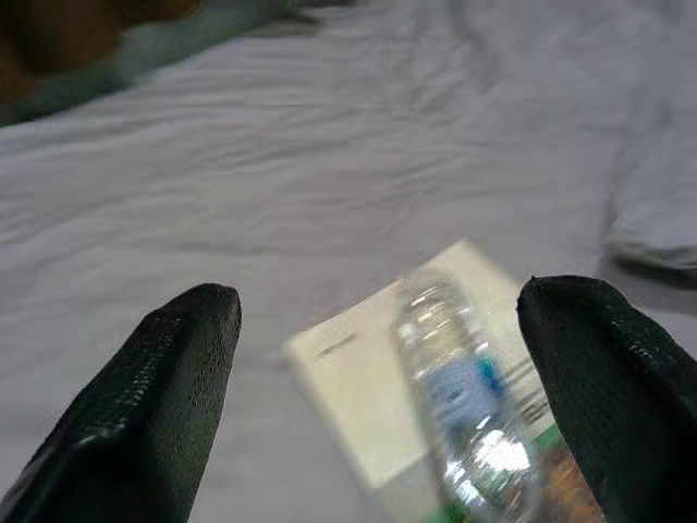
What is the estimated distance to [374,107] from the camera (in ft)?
2.160

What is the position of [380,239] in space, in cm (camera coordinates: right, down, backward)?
(2.9, -2.4, -46.3)

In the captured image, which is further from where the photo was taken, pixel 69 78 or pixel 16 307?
pixel 69 78

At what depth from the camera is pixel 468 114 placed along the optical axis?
1.974 ft

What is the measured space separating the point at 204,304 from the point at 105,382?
2.4 cm

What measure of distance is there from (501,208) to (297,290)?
0.752 feet

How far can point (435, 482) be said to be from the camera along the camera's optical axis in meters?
0.286

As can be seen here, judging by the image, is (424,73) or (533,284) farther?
(424,73)

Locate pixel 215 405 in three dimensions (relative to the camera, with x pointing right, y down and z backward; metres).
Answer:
(-0.027, 0.028, -0.086)

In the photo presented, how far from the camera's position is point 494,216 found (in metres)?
0.460

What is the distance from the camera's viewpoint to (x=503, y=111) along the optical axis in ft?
1.944

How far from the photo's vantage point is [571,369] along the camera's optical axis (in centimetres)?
8.0

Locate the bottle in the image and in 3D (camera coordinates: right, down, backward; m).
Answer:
[462,405], at (0.071, 0.093, -0.285)

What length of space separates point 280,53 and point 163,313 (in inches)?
33.73

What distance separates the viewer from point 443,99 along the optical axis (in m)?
0.639

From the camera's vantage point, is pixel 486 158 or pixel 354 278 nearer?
pixel 354 278

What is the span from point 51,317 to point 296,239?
0.264m

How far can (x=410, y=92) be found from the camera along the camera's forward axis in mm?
672
